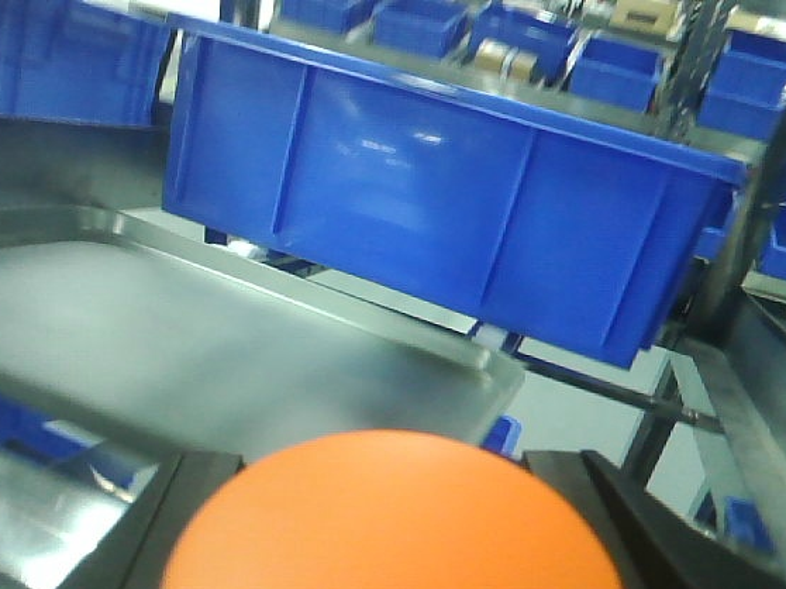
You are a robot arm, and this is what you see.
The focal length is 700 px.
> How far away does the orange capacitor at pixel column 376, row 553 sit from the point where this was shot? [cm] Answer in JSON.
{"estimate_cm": 7.5}
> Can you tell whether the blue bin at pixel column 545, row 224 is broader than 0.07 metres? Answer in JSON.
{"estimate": true}
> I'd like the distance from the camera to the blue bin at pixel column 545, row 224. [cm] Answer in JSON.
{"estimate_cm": 53.7}
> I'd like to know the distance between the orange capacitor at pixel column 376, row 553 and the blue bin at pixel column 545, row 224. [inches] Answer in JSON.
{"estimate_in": 19.2}
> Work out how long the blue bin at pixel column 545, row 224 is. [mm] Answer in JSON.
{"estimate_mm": 441}
